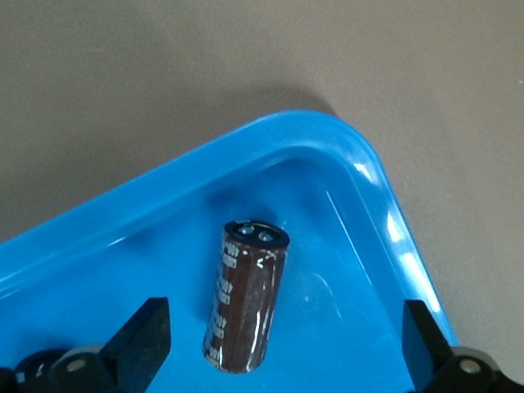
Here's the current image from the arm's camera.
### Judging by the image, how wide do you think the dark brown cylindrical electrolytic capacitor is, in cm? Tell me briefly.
About 2.6 cm, judging by the image.

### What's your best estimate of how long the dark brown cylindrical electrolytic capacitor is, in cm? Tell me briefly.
I make the dark brown cylindrical electrolytic capacitor about 6.6 cm.

